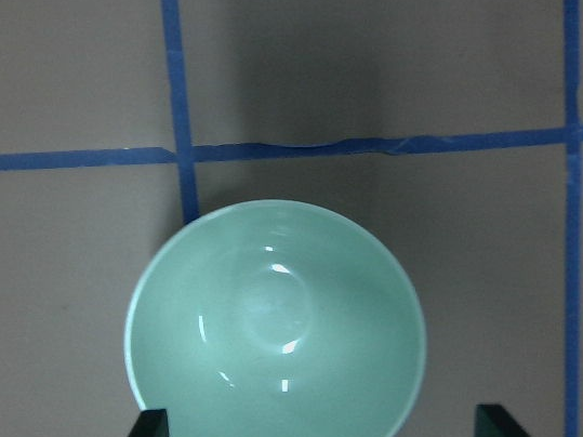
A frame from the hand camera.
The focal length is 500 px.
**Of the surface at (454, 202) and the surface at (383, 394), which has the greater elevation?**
The surface at (383, 394).

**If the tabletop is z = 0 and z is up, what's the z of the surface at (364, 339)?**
Around 3.1 centimetres.

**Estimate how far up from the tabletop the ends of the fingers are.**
Around 15.6 centimetres.

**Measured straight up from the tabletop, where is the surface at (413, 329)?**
Around 6.6 centimetres.

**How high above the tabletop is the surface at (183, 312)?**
Around 2.7 centimetres.

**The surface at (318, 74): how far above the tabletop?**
Around 0.0 centimetres.

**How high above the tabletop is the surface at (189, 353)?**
Around 2.8 centimetres.

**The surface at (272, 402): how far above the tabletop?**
Around 2.6 centimetres.

